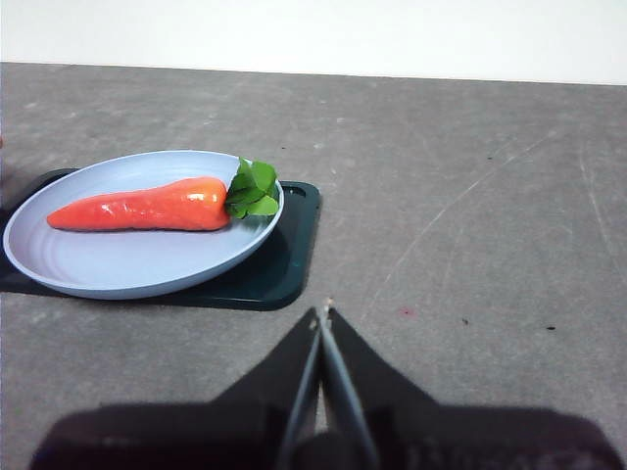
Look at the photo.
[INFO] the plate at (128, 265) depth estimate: 0.319 m.
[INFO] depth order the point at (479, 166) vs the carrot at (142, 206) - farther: The point at (479, 166).
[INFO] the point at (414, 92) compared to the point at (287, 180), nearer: The point at (287, 180).
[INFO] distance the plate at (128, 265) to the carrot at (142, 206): 0.047 m.
